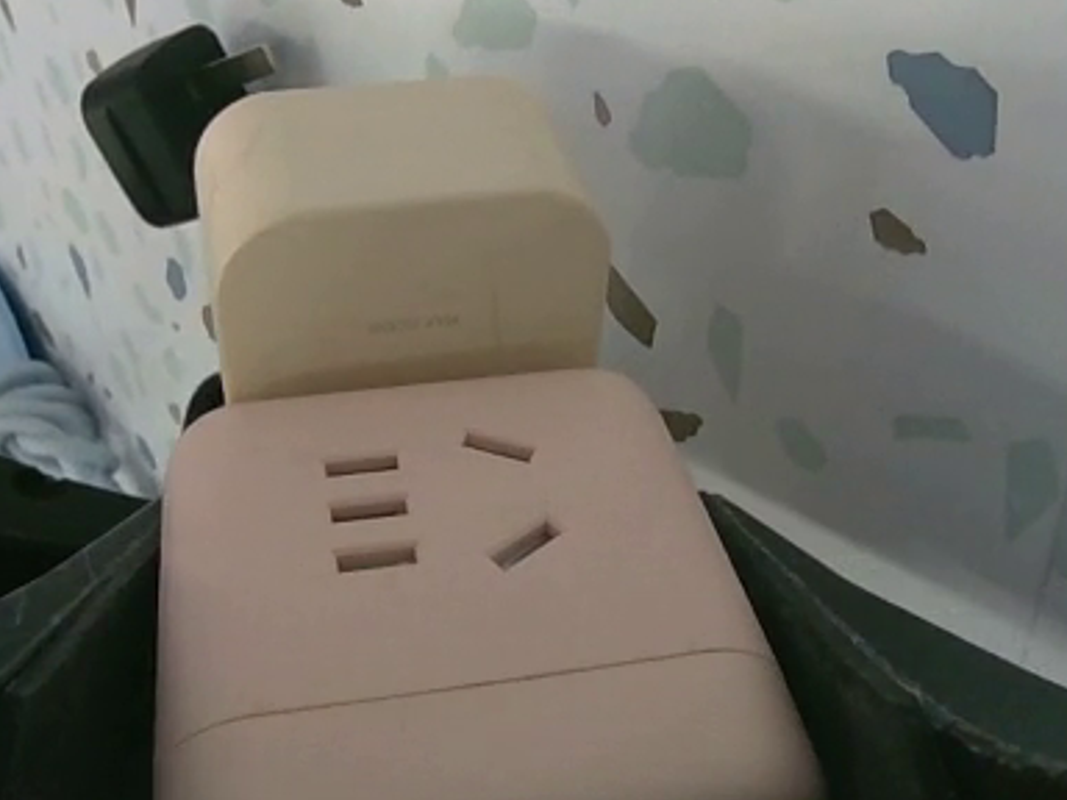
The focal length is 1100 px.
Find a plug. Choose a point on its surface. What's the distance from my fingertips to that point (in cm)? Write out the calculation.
Where the fingertips would meet: at (453, 518), depth ~ 14.9 cm
Plug: at (148, 106), depth ~ 21.7 cm
Ahead = object depth - fingertip depth = 21.7 - 14.9 = 6.8 cm
Right of the fingertips ~ -6.1 cm
Down from the fingertips ~ -7.4 cm
Distance = sqrt(ahead**2 + right**2 + down**2) = sqrt(6.8**2 + (-6.1)**2 + (-7.4)**2) = 11.8 cm
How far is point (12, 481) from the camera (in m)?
0.184
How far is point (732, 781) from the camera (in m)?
0.089
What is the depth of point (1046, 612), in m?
0.139
